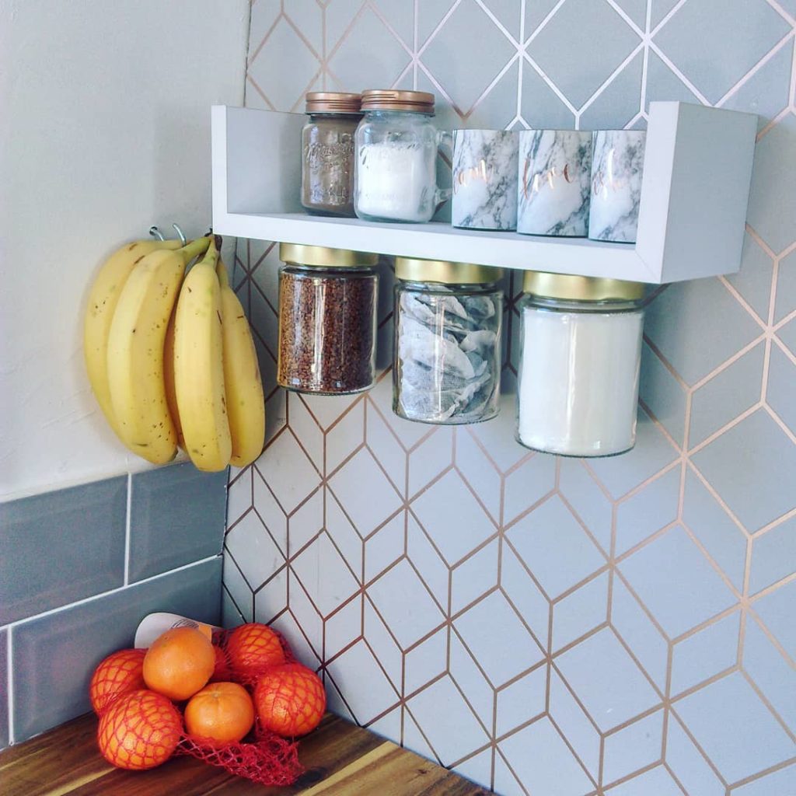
would the glass jar filled with white sugar at [578, 364] be more than 0.2 ft across
(yes/no)
Answer: Yes
1.1 ft: is the bunch of bananas at [174, 355] wider than that? (yes/no)
Answer: No
In this image, is the ripe banana with brown spot at [201, 366] narrower than 0.07 ft? (yes/no)
Answer: No
width check, the glass mason jar with copper lid at [397, 158] vs 0.09 ft: is it wider
(yes/no)
Answer: Yes
